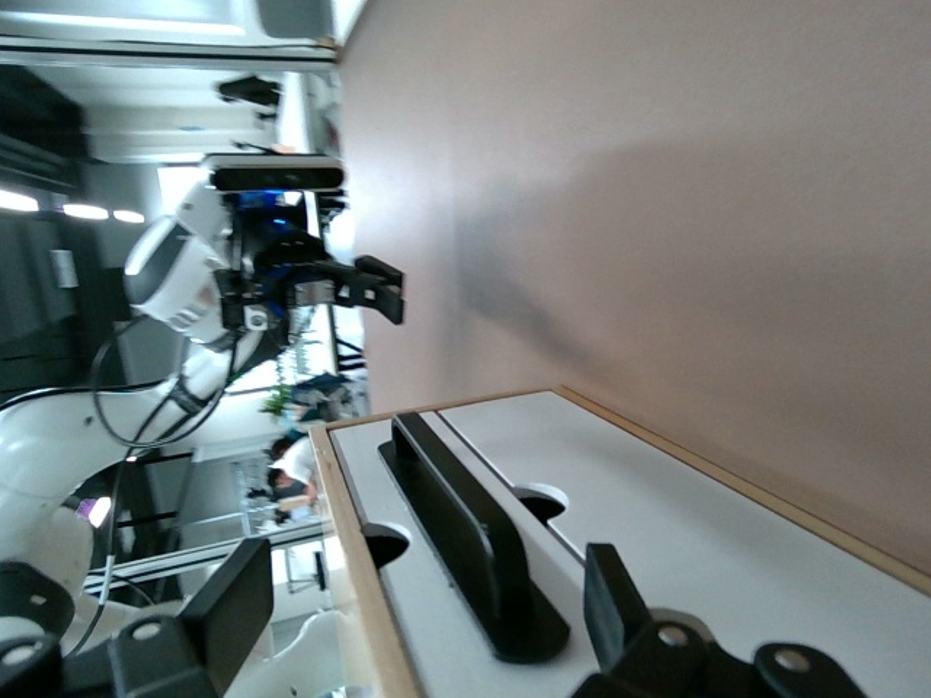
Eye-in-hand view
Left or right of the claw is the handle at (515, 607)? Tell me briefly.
The handle at (515, 607)? right.

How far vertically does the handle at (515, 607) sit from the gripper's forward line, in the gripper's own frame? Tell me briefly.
Approximately 3.1 cm down.

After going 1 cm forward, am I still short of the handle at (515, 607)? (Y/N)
Y

